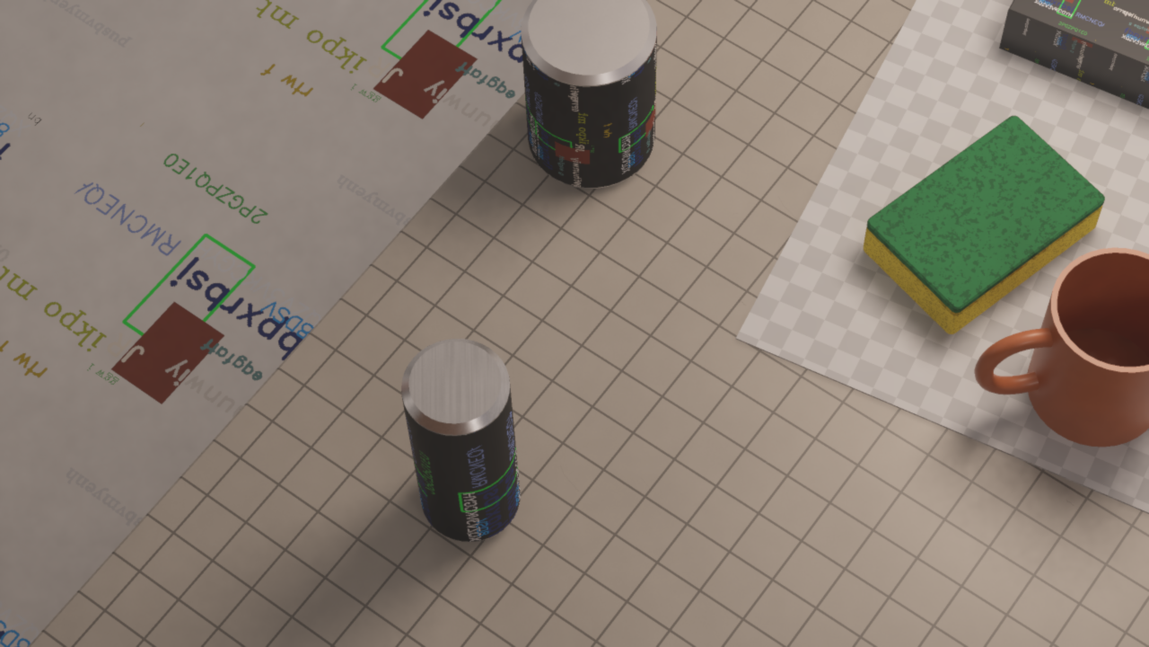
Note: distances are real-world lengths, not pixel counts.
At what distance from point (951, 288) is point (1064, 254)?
8.6cm

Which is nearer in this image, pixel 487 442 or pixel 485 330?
pixel 487 442

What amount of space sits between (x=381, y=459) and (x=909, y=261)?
30.8cm

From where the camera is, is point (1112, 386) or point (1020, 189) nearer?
point (1112, 386)

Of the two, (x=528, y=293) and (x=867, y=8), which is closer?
(x=528, y=293)

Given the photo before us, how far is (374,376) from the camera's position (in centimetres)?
129.1

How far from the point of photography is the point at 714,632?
3.979ft

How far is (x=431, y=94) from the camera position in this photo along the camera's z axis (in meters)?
2.35

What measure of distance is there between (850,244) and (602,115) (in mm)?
163

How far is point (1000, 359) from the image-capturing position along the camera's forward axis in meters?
1.22

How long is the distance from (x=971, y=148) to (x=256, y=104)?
1.17m

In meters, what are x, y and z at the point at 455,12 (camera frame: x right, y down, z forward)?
(-0.122, -0.319, 2.403)

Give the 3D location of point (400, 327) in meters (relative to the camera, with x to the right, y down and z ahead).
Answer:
(-0.097, 0.002, 1.306)

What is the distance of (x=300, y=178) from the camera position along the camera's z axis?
2.31 m

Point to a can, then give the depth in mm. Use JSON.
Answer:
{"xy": [462, 438], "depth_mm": 1131}

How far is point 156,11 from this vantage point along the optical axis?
2.41 m

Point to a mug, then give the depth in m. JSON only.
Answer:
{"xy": [1101, 329], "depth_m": 1.290}

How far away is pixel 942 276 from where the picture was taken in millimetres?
1278

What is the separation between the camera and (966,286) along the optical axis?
1274 millimetres
